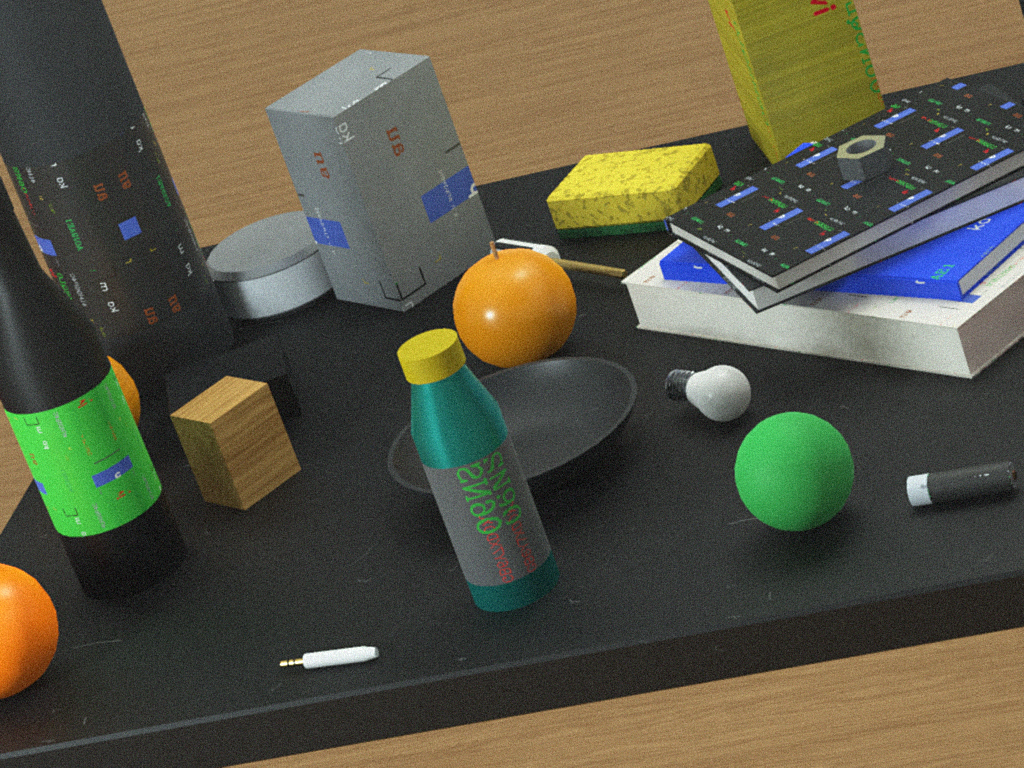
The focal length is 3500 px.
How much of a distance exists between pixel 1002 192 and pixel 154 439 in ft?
1.696

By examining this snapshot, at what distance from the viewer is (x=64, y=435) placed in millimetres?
1804

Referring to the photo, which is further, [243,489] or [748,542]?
[243,489]

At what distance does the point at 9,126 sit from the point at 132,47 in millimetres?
3039

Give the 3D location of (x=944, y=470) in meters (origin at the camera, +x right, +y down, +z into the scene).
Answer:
(0.208, 0.042, 1.684)

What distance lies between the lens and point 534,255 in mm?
1923

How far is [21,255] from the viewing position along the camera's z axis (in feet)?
5.848

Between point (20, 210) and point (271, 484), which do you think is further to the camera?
point (20, 210)

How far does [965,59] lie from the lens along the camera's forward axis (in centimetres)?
399.0

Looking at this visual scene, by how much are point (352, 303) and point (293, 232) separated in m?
0.067

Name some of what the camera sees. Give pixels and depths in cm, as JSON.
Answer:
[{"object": "plug", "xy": [333, 657], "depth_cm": 170.1}, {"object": "ball", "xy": [794, 471], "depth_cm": 164.1}]

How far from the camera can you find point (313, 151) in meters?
2.041

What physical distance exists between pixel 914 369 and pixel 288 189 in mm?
2582

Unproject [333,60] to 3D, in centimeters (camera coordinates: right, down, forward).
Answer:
(-23.9, -43.3, 468.8)

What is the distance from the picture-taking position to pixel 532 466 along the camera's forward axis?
181.9 centimetres

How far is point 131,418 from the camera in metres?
1.833

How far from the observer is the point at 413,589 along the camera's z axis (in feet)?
5.741

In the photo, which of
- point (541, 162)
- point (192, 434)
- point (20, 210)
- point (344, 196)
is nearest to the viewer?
point (192, 434)
